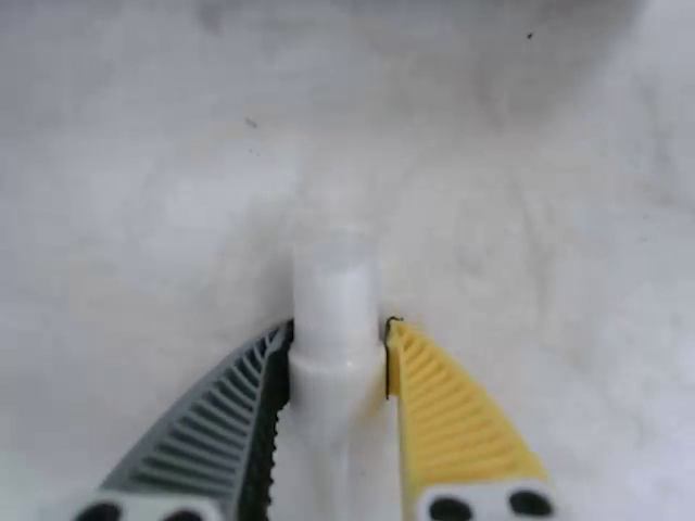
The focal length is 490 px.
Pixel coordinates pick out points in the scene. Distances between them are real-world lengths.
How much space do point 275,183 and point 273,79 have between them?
0.025m

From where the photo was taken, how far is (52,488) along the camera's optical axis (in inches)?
5.15

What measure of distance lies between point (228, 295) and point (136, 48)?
0.064 meters

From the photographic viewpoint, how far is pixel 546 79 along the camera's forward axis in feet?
0.395

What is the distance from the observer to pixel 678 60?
0.398 feet

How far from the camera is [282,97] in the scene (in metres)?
0.122

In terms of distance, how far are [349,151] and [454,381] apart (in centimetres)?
6.1

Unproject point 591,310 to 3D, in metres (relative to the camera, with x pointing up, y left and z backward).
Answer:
(-0.013, -0.065, -0.131)

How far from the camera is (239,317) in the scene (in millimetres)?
129

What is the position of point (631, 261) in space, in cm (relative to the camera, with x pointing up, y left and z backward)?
(0.0, -7.4, -13.0)

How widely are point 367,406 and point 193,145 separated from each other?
0.076 metres

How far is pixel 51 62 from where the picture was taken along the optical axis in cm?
11.9

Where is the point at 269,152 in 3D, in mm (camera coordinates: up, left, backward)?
(28, 20, -123)

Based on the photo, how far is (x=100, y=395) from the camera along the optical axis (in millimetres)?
129

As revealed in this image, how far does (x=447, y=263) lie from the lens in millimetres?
128

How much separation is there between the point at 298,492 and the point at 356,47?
4.65 inches

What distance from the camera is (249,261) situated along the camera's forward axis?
127 mm

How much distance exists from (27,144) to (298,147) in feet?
0.217
